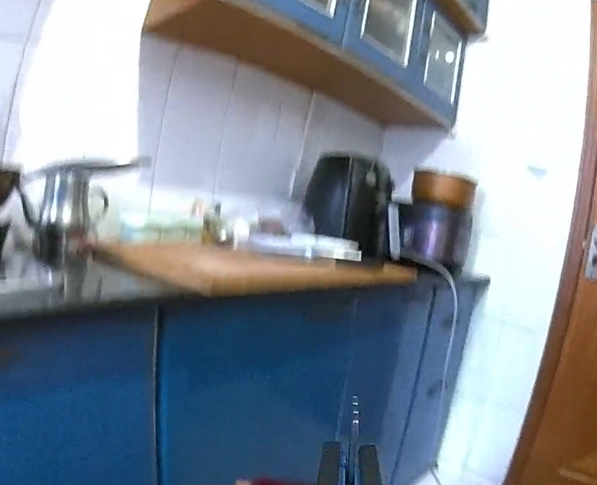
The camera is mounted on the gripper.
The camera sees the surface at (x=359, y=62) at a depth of 111.4 cm.
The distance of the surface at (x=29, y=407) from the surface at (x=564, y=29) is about 184.9 cm.
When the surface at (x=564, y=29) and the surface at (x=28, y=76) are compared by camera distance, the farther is the surface at (x=564, y=29).
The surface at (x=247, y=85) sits 124.9 cm from the camera.
